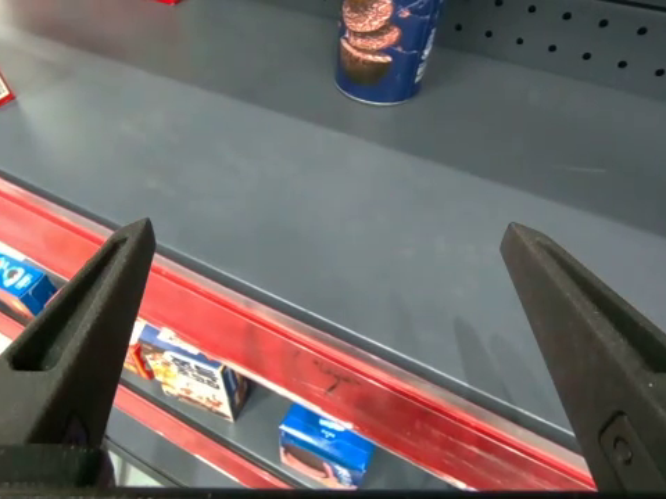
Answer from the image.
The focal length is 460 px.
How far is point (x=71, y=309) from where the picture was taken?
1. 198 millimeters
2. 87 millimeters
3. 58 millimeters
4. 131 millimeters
2
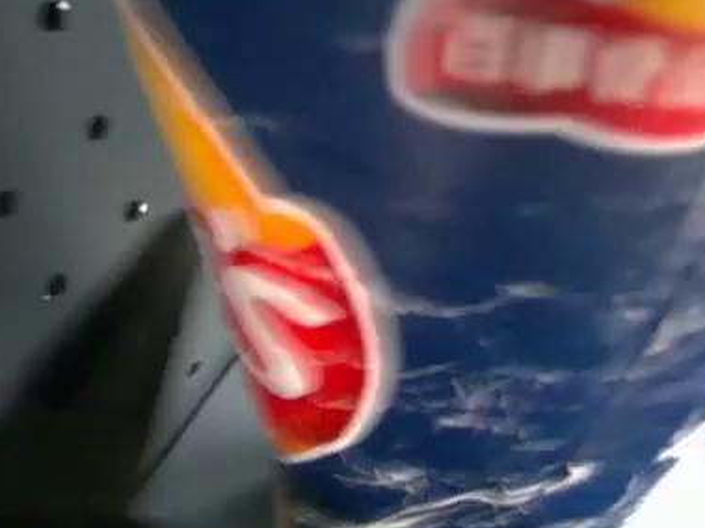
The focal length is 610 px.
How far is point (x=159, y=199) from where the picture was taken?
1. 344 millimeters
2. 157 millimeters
2
